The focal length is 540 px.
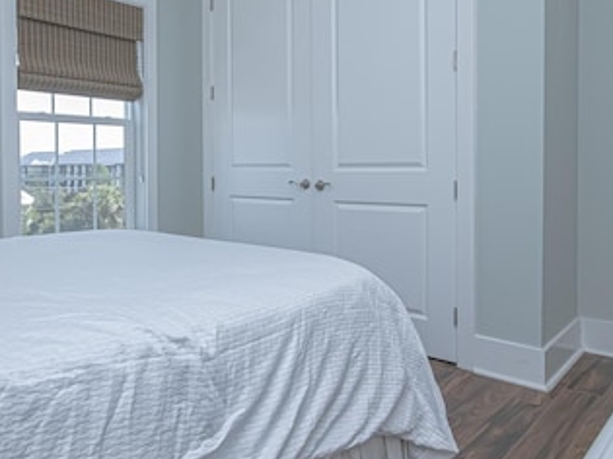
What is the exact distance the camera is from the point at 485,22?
8.23 ft

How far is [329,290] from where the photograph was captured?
1.38m

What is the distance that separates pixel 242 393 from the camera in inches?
43.2

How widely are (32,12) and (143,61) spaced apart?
813mm

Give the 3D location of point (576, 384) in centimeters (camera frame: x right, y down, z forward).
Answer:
(120, 68, 262)

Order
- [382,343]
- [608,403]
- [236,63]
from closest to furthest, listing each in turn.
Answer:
1. [382,343]
2. [608,403]
3. [236,63]

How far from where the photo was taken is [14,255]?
1.71m

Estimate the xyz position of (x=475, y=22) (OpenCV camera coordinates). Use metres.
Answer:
(0.79, -0.98, 2.53)

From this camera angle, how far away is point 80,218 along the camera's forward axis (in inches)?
128

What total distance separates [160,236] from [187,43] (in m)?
2.03

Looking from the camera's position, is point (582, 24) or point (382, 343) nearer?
point (382, 343)

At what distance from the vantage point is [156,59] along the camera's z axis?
3533mm

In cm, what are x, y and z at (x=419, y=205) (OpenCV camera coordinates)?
(56, -14, 283)

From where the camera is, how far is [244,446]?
110cm

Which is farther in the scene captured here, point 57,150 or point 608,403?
point 57,150

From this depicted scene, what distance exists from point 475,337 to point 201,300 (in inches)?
74.0

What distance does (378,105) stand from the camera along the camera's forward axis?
2.89 m

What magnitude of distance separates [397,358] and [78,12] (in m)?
2.74

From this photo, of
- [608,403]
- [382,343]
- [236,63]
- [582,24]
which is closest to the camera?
[382,343]

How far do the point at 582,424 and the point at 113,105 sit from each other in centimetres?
302

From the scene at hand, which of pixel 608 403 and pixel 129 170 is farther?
pixel 129 170

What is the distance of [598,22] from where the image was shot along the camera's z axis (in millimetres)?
2882

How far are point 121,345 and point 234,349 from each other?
0.23 meters
